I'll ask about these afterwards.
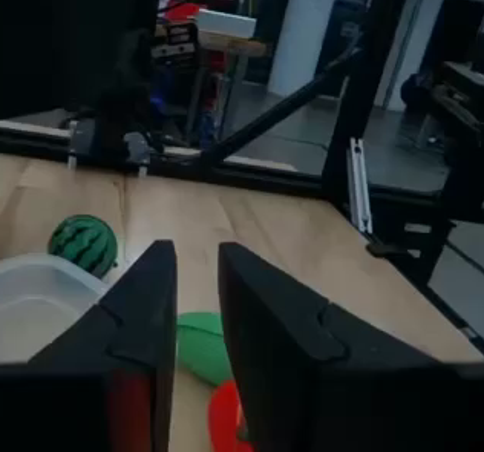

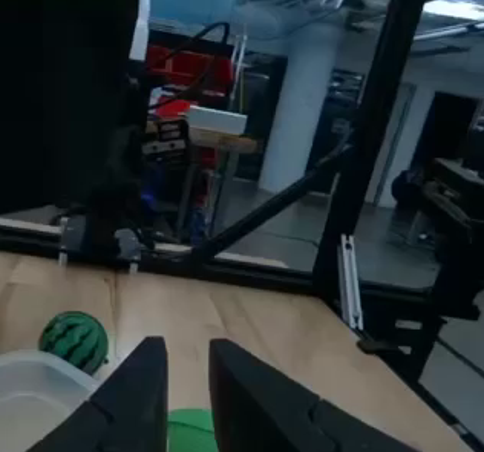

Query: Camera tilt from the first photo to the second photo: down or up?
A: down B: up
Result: B
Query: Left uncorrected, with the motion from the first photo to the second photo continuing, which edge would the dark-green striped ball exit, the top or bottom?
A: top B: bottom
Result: B
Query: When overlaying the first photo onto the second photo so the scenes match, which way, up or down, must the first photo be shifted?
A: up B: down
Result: B
